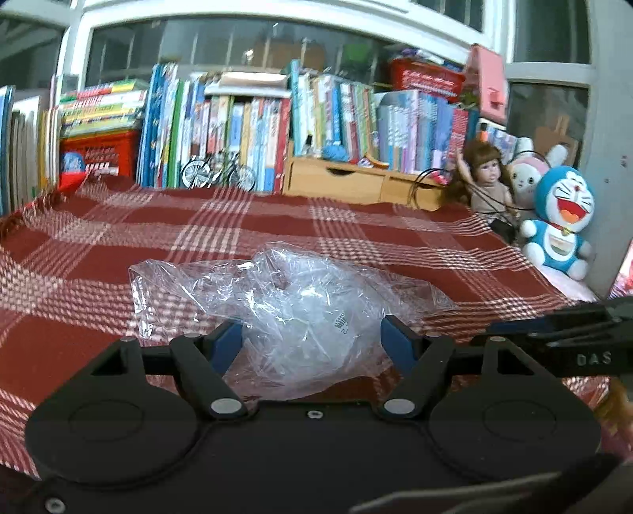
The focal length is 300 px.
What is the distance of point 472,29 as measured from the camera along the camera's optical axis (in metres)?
0.70

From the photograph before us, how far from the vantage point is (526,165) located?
63.0 centimetres

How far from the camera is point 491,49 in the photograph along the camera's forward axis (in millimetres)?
731

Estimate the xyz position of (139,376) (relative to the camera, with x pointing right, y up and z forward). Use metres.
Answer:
(-0.046, -0.034, 0.063)

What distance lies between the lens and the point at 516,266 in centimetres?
47.0

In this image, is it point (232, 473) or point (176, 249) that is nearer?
point (232, 473)

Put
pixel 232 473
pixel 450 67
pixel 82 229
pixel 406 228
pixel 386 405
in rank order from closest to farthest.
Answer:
pixel 232 473 < pixel 386 405 < pixel 82 229 < pixel 406 228 < pixel 450 67

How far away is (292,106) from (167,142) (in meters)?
0.31

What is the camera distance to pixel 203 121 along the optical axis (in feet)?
2.02

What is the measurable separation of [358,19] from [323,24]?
107 mm

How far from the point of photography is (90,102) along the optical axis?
0.49 metres

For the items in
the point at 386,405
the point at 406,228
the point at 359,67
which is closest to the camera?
the point at 386,405

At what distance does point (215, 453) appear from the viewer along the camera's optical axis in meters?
0.04

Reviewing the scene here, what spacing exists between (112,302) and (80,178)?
0.46 meters

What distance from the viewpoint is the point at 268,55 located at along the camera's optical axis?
2.609 feet

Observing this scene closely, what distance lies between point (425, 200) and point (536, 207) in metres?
0.31

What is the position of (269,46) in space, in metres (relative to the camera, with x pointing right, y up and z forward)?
(-0.144, 0.653, 0.781)

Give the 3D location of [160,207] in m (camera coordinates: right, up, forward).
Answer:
(-0.277, 0.075, 0.476)

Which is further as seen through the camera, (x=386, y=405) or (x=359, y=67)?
(x=359, y=67)

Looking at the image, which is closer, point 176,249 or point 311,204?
point 176,249

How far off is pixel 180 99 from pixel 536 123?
105.6 centimetres

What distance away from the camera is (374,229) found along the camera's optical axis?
1.762ft
